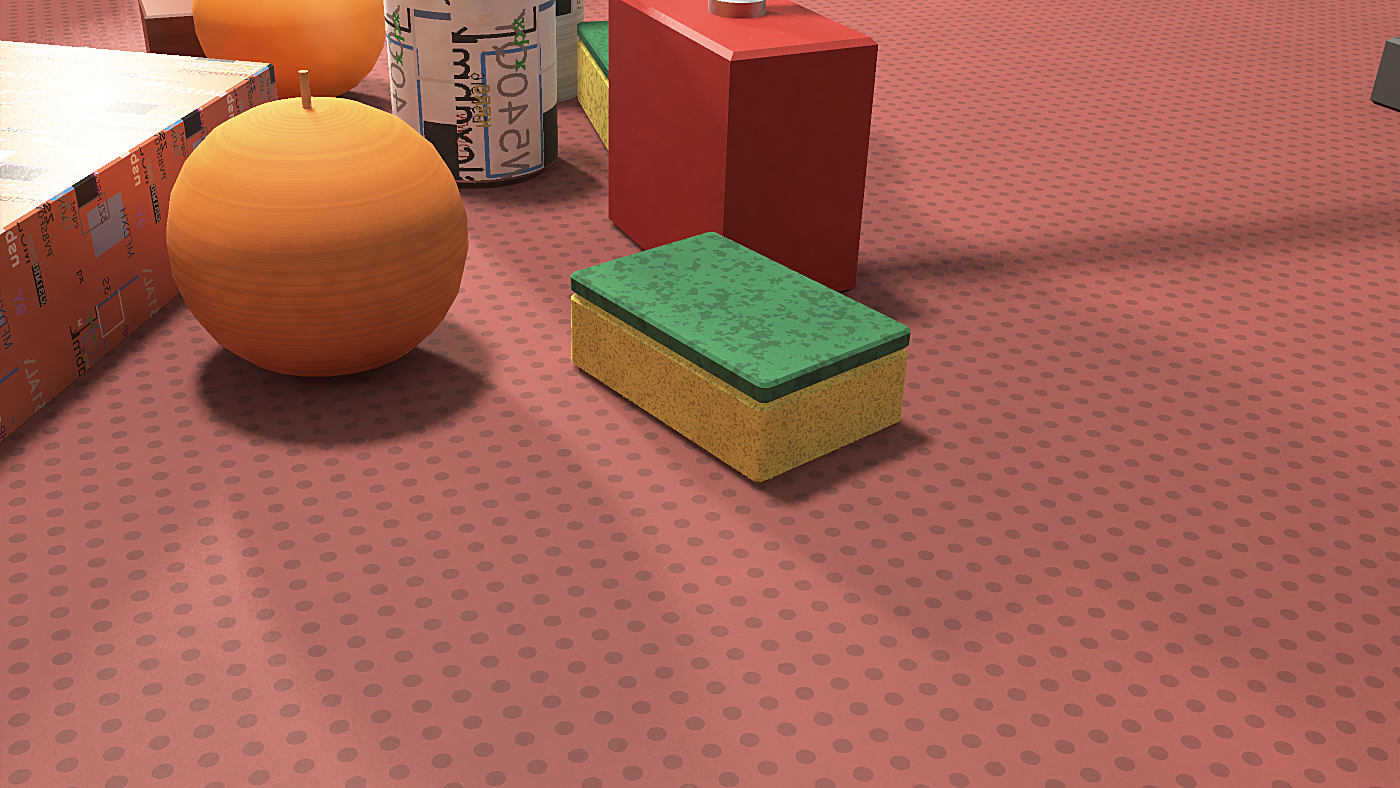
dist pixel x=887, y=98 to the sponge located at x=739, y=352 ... 34.2 cm.
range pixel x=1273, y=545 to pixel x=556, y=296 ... 23.5 cm.
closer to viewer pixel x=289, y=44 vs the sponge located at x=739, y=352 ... The sponge located at x=739, y=352.
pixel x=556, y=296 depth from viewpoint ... 46.4 cm.
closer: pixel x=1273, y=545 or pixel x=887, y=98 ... Pixel x=1273, y=545.
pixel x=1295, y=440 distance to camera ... 39.6 cm.
